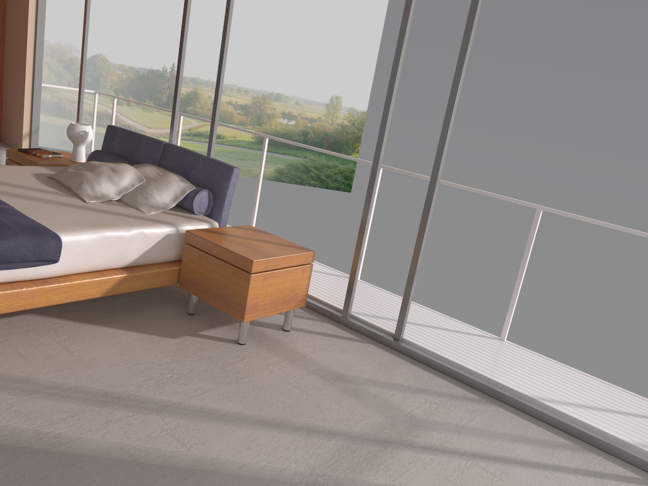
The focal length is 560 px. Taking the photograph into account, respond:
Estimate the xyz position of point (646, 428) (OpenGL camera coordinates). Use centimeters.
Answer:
(181, -104, -315)

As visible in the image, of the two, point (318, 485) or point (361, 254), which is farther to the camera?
point (361, 254)

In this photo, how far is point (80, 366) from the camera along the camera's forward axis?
2855 millimetres

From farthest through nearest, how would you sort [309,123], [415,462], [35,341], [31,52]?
[309,123], [31,52], [35,341], [415,462]

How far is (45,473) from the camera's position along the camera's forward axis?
2.09 metres

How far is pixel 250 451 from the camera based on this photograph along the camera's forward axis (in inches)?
96.0

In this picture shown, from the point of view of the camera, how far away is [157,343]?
3232 mm

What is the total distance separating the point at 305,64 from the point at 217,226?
20.8 meters

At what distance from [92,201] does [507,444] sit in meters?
2.97

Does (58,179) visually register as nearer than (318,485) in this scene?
No

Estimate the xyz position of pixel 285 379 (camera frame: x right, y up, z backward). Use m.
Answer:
(-0.21, -0.75, -3.11)

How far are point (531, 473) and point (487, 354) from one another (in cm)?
117

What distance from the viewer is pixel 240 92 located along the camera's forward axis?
23.2 m

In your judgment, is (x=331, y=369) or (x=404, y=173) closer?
(x=331, y=369)

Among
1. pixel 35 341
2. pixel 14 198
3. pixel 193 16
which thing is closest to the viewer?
pixel 35 341

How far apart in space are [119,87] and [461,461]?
22665mm

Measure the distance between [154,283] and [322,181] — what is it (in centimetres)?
2161

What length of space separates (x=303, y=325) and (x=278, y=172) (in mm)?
20960

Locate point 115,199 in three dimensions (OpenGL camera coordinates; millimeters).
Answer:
(-1452, 306, -3908)

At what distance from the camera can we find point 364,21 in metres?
23.4

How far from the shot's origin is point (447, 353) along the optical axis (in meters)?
3.67

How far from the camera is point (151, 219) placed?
3.63m

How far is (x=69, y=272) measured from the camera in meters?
3.15
